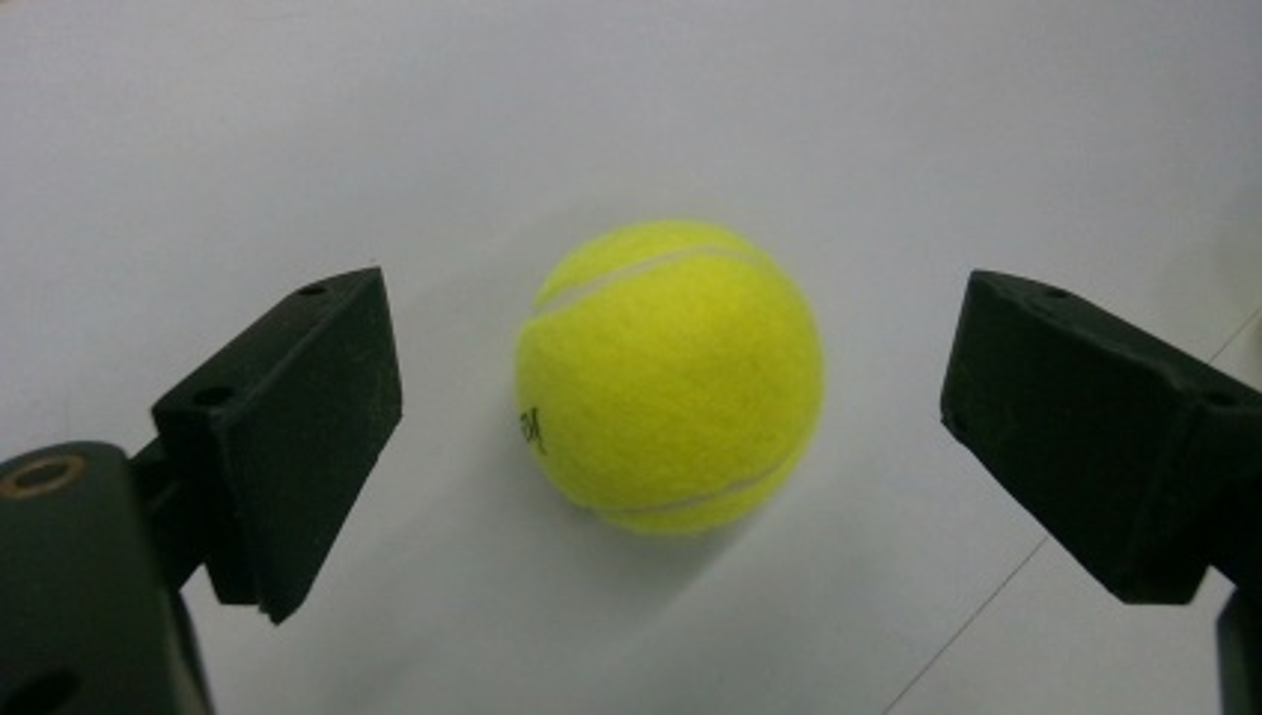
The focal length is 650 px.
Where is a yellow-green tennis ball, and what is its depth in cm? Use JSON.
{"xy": [671, 361], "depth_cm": 11.0}
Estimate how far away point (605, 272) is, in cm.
12.0
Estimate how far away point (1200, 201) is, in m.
0.23
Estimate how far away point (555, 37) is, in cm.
20.6
